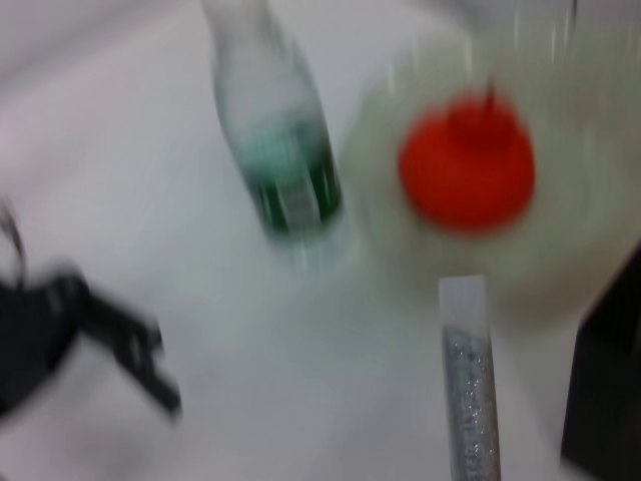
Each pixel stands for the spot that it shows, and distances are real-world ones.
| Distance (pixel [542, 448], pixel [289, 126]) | 21.7 cm. |
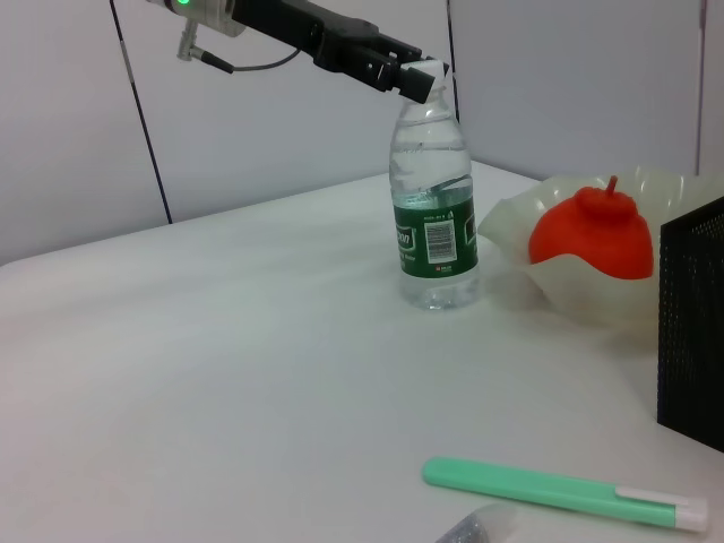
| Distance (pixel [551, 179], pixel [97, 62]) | 51.7 cm. |
